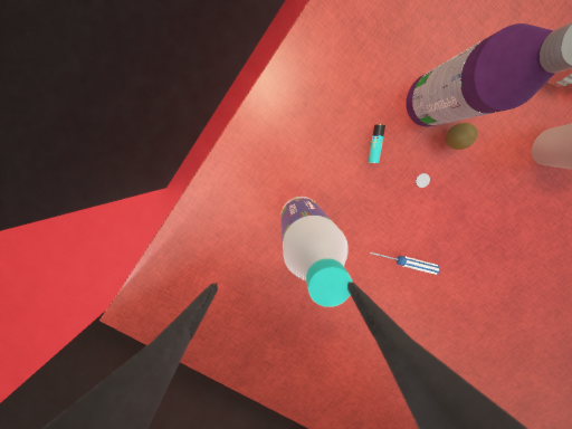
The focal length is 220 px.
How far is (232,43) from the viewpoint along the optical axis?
684mm

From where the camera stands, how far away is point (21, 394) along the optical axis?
0.26 meters

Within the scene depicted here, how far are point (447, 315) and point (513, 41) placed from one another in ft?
1.29

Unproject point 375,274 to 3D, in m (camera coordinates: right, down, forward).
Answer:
(0.148, 0.099, 0.361)

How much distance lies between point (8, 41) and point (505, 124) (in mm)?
633

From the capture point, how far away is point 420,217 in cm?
33.9

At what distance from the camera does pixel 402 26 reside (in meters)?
0.28

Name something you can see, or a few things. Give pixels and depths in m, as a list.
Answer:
- coin (422, 180): 0.323 m
- bottle (314, 247): 0.172 m
- screwdriver (413, 264): 0.341 m
- ball (461, 135): 0.281 m
- battery (377, 143): 0.296 m

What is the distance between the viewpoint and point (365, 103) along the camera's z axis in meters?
0.30

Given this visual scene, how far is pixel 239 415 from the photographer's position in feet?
1.31

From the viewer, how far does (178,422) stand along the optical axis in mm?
334

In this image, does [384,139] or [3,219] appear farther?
[3,219]

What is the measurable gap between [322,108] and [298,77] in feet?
0.16

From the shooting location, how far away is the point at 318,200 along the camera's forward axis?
0.33m

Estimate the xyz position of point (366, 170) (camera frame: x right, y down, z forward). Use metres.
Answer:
(0.118, -0.064, 0.318)

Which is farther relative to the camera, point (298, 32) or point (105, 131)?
point (105, 131)

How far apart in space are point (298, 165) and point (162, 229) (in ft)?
0.73

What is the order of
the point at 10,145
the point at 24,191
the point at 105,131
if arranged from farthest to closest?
the point at 105,131
the point at 24,191
the point at 10,145
